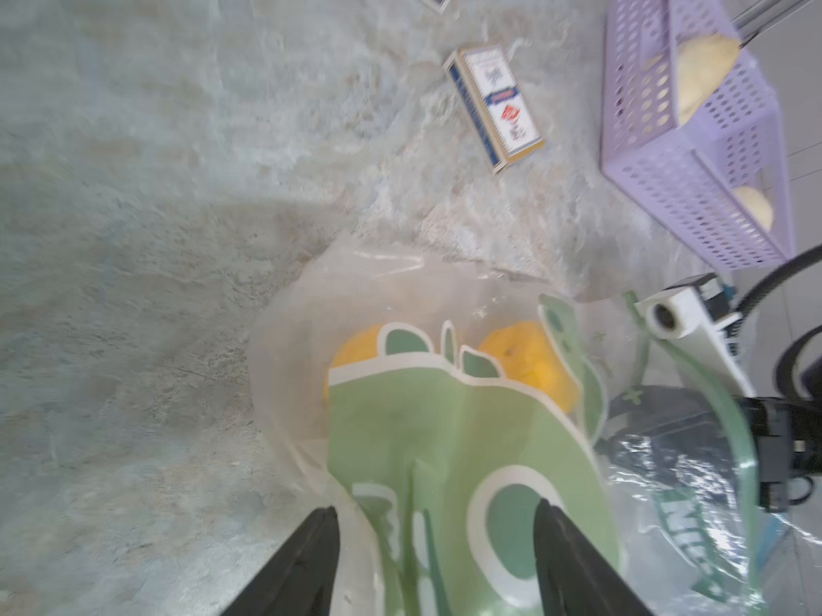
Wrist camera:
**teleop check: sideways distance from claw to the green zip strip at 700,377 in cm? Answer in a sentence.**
Taken left-right from the claw, the green zip strip at 700,377 is located 17.6 centimeters right.

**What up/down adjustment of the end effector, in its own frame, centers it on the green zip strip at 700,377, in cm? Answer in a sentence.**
In the gripper's frame, the vertical correction needed to align with the green zip strip at 700,377 is 4.8 centimeters down.

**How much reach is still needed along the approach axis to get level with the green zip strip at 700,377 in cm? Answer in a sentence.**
In the gripper's forward direction, the gap from the tips to the green zip strip at 700,377 measures 12.8 centimeters.

